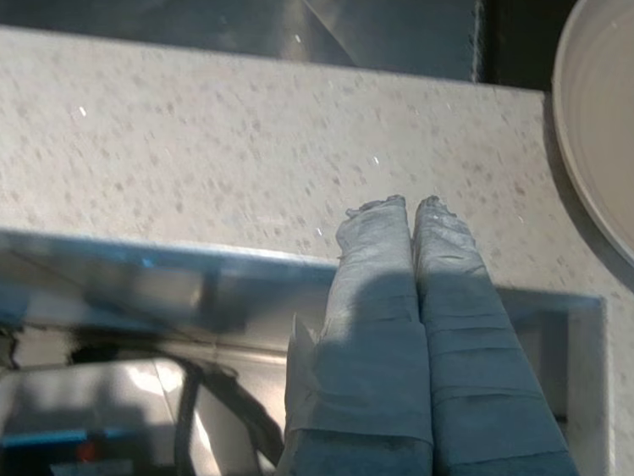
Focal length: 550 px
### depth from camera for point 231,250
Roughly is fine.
Somewhere near 0.24 meters.

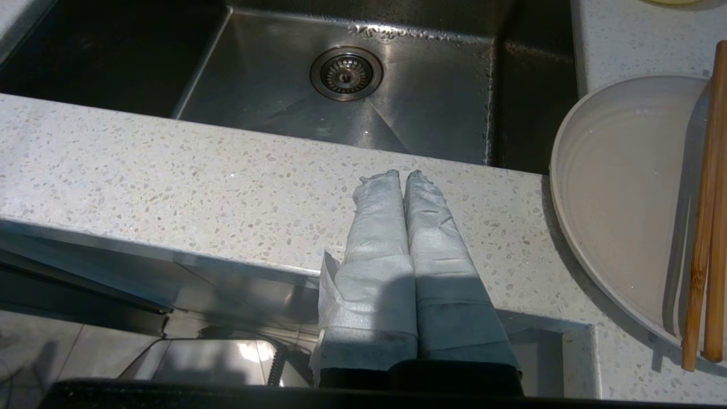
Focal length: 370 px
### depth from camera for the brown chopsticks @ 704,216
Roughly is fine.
Somewhere near 0.22 meters.

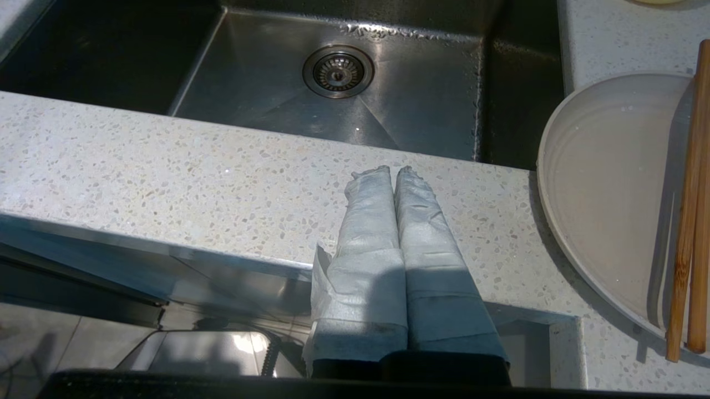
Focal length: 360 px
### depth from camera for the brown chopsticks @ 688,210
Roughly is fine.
Somewhere near 0.22 meters.

